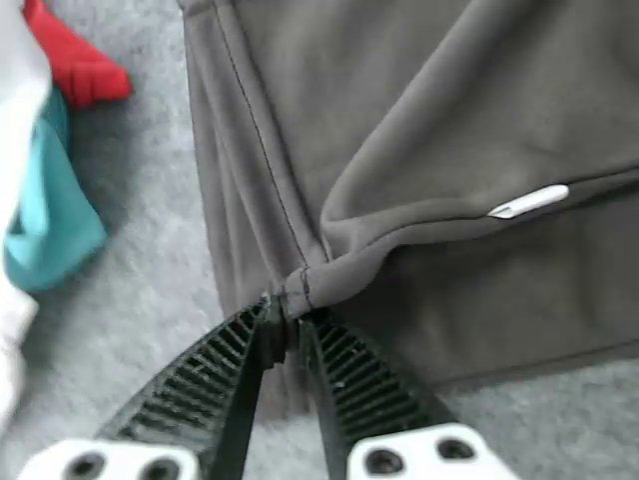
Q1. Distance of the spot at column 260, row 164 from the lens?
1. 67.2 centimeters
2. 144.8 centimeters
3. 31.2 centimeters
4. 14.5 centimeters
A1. 4. 14.5 centimeters

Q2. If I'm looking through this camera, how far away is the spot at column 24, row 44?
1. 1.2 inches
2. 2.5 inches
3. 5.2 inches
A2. 3. 5.2 inches

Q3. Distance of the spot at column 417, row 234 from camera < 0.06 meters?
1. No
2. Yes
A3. 1. No

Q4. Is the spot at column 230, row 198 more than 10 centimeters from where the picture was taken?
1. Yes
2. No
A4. 1. Yes

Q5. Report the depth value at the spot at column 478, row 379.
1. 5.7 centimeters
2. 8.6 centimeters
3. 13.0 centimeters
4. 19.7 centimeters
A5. 3. 13.0 centimeters

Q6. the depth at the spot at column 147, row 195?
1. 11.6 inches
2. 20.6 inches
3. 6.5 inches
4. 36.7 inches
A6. 3. 6.5 inches

